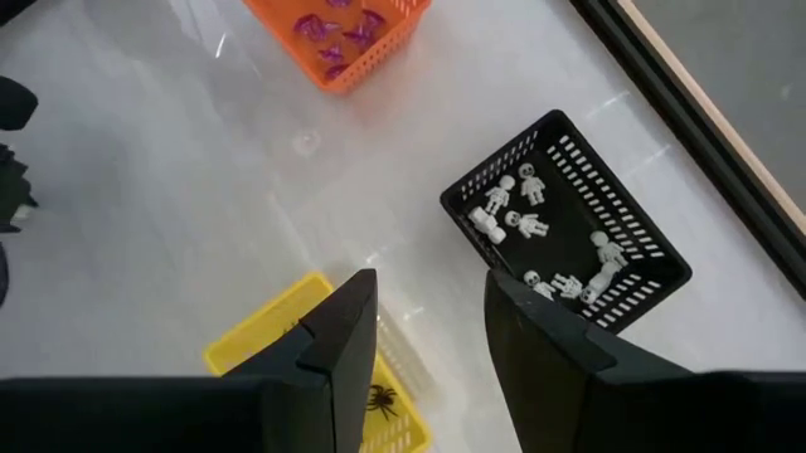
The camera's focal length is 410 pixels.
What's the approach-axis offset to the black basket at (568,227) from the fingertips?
About 8.9 inches, forward only.
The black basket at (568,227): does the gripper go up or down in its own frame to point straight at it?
Move the gripper down.
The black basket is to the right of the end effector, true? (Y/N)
Y.
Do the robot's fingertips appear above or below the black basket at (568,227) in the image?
In the image, the robot's fingertips are below the black basket at (568,227).
